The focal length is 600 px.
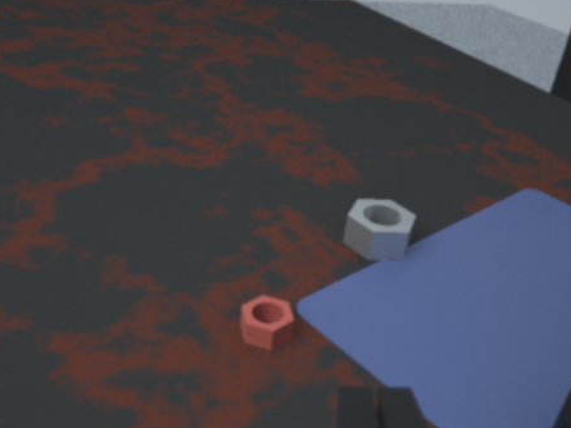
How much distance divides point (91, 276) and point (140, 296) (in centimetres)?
2.6

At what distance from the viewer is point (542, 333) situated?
0.857ft

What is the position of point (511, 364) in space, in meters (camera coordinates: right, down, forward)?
(0.094, 0.063, 0.243)

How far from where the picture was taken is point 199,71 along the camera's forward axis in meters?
0.518

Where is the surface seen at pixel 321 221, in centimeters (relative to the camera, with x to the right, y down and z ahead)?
(2.0, 0.4, 32.8)

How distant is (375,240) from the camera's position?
0.959ft

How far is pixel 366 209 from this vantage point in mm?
311

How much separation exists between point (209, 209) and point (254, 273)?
60 millimetres

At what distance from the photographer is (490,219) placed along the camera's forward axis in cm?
34.7

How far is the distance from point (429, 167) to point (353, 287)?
15.6 centimetres

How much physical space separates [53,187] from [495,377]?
0.241 meters

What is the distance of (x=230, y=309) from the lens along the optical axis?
0.258 meters

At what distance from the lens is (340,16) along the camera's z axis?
767 millimetres

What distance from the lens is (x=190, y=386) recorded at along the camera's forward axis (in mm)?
220

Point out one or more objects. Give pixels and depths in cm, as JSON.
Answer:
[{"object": "nut", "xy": [266, 313], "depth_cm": 25.2}]
